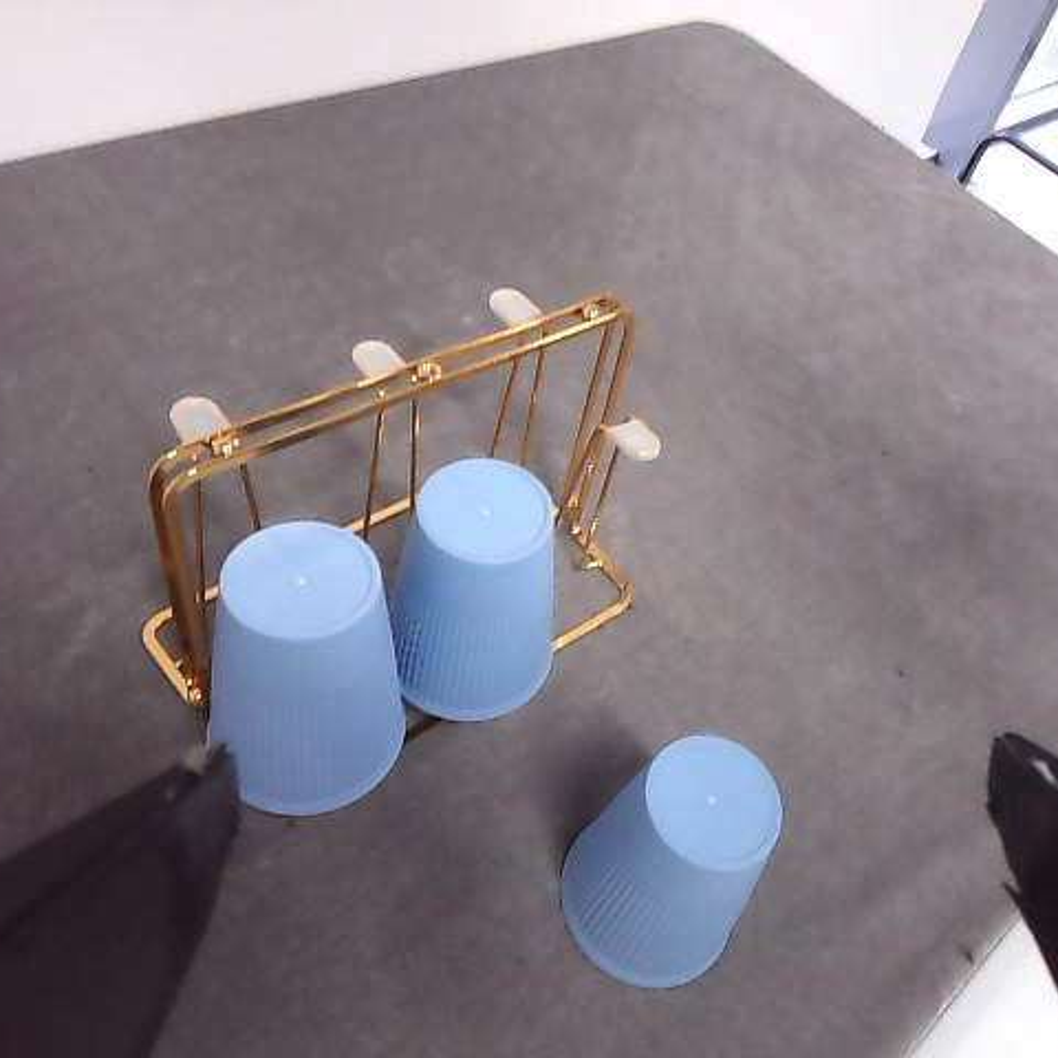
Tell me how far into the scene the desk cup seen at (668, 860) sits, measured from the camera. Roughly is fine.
around 15 inches

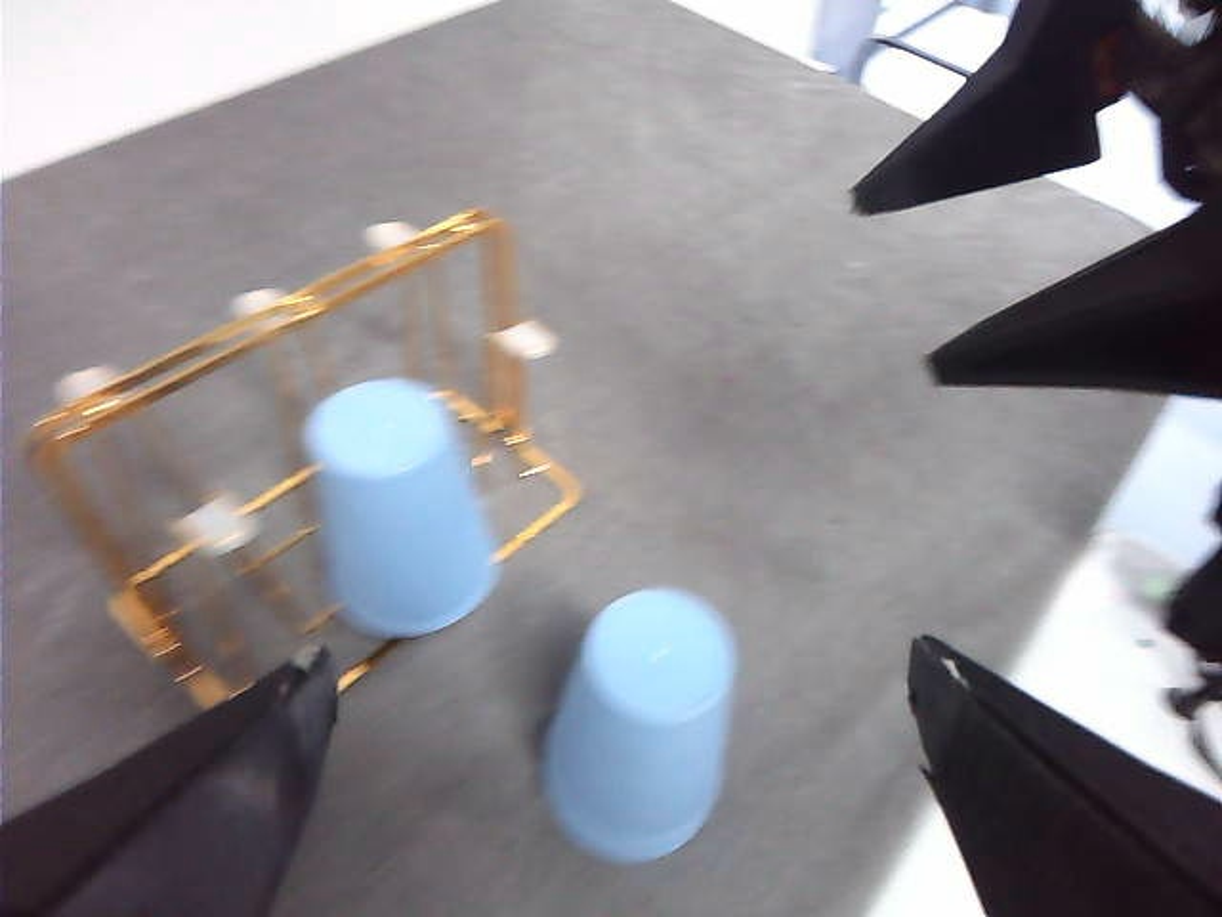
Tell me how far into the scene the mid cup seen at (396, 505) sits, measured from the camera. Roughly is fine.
around 14 inches

